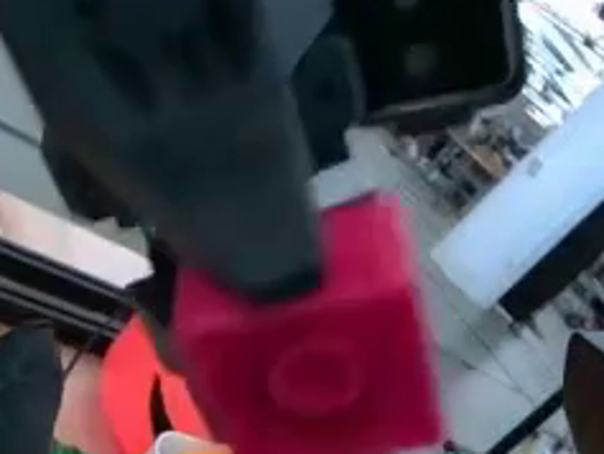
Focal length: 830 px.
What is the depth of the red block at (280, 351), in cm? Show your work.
Actual size ≈ 3.2 cm
Edges: (189, 376), (420, 315)
Apparent size = sqrt((420 - 189)^2 + (376 - 315)^2) = 239 px
Distance from the camera = focal length * actual size / apparent size = 830 * 3.2 / 239 = 11.1 cm
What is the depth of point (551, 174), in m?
5.198
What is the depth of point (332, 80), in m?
0.203
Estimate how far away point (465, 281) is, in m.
5.564
